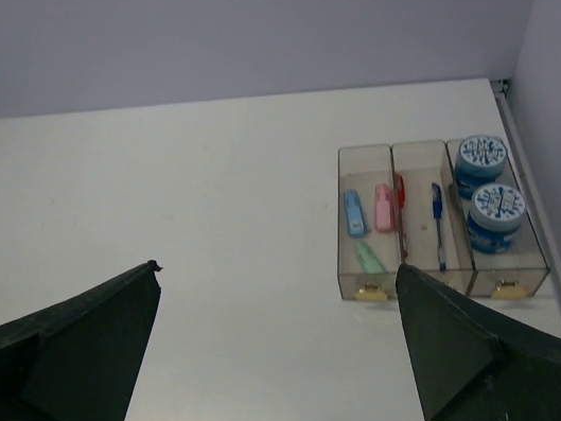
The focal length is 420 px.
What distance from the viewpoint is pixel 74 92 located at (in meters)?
0.920

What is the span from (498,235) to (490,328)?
0.479m

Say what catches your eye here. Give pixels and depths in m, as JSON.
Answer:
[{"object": "red pen", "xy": [399, 194], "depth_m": 0.621}]

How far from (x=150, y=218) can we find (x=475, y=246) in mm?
501

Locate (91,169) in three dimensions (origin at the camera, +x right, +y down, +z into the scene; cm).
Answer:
(-36.1, -7.9, 80.6)

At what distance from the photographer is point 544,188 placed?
0.618 m

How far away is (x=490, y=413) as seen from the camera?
0.077 m

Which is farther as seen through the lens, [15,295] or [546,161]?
[15,295]

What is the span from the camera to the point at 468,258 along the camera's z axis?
1.706 ft

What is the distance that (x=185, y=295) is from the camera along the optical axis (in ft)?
1.946

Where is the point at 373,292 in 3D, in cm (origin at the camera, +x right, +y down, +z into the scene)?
(11.5, 10.1, 51.0)

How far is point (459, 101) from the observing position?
73.3 cm

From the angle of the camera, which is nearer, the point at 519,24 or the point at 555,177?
the point at 555,177

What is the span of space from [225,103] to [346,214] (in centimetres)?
38.5

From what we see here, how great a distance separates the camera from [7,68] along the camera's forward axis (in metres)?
0.889

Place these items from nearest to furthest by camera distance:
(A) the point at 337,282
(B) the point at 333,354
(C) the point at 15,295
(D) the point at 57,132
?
1. (B) the point at 333,354
2. (A) the point at 337,282
3. (C) the point at 15,295
4. (D) the point at 57,132

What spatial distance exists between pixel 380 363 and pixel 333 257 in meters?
0.159

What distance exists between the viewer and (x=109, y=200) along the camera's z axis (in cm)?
74.2
